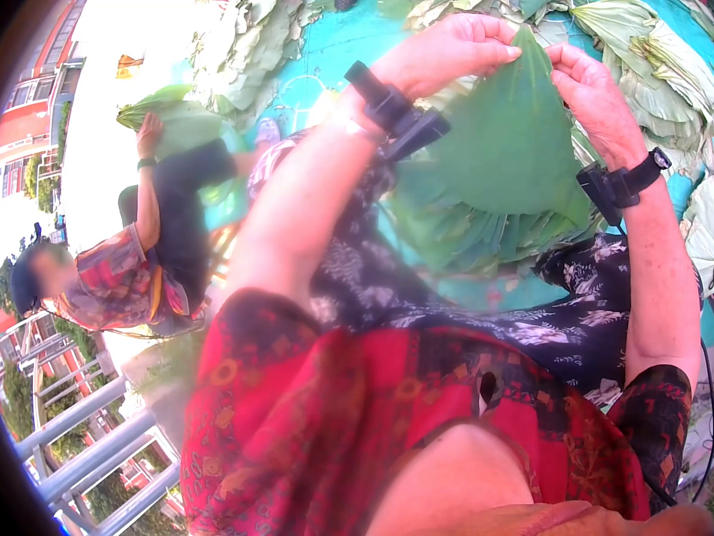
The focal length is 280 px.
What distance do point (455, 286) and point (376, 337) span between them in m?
0.506

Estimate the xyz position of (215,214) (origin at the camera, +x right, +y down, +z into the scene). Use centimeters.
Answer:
(-62.0, -22.8, 106.6)

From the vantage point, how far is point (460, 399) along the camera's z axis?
0.619 feet

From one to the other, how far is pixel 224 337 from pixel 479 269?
0.608 meters

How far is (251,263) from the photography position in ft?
0.829

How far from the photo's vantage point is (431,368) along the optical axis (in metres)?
0.211

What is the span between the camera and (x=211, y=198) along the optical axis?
40.14 inches

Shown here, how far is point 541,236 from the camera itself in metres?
0.526

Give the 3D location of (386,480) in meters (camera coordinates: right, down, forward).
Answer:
(0.013, 0.129, 0.130)

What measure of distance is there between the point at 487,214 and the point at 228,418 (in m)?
0.611

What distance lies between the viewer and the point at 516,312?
0.351 m

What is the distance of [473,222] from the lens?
59.7cm

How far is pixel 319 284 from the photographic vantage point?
0.363 metres

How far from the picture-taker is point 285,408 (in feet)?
0.435

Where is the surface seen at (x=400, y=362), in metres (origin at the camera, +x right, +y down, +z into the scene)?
(0.036, 0.080, 0.222)
